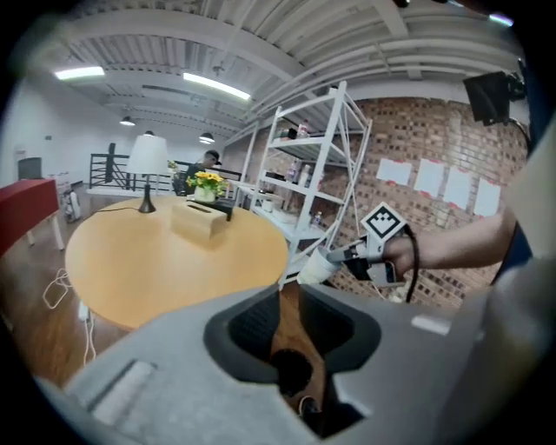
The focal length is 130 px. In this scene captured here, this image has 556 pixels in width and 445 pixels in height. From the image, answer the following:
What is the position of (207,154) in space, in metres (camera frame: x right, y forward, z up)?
(-0.966, 1.443, 0.871)

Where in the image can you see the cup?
(314, 268)

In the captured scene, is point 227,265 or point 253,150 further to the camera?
point 253,150

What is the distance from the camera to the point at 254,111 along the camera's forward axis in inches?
105.72

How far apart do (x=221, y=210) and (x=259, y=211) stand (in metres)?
0.876

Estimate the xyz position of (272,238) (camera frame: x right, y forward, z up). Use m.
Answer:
(-0.049, 0.629, -0.080)

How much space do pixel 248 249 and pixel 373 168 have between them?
1337mm

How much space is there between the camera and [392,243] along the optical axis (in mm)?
190

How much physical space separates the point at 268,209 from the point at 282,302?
39.95 inches

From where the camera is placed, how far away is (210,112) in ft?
9.991

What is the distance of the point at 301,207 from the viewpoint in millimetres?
1853

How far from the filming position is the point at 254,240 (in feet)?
1.854

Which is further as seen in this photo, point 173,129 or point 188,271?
point 173,129

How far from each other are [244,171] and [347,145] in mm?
3071

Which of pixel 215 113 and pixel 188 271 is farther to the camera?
pixel 215 113

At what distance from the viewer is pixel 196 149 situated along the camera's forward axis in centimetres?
421.4

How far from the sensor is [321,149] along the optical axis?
869mm

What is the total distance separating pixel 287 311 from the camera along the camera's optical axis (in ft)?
3.222
